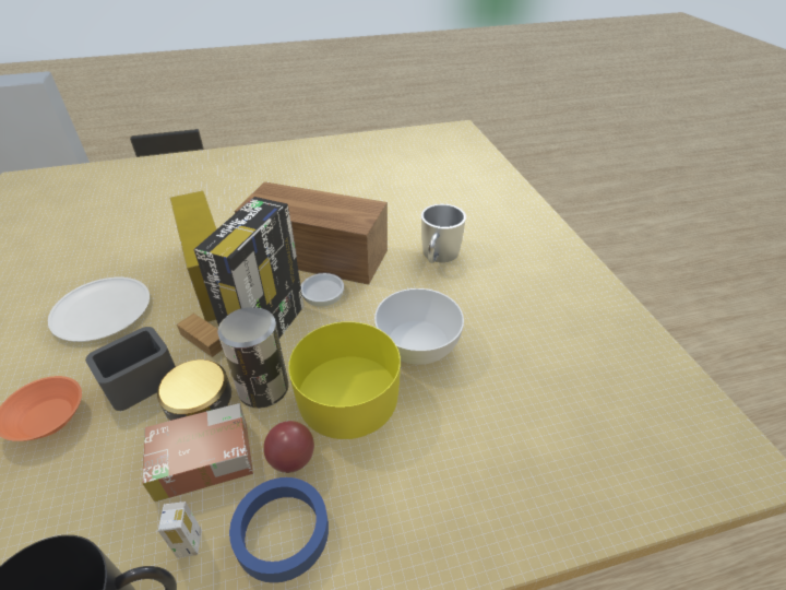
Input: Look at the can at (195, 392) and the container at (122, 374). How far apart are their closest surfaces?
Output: 7 mm.
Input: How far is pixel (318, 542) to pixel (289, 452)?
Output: 95 mm.
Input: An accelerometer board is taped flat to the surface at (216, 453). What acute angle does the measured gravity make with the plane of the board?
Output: 90 degrees.
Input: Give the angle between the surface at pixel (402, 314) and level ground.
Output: 59 degrees.
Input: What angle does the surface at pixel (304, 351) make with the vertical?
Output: 1 degree.
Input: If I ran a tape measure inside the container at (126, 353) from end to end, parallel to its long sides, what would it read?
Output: 72 mm.
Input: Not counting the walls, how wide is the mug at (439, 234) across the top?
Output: 69 mm.
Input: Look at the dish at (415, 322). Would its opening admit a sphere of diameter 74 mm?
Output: Yes.
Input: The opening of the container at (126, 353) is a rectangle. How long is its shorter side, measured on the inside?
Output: 49 mm.
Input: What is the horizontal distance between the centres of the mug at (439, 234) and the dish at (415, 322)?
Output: 224 mm.
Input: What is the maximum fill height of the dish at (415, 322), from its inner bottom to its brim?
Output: 48 mm.
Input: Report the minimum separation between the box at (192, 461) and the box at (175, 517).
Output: 43 mm.
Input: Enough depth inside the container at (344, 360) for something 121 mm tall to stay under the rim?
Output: No.
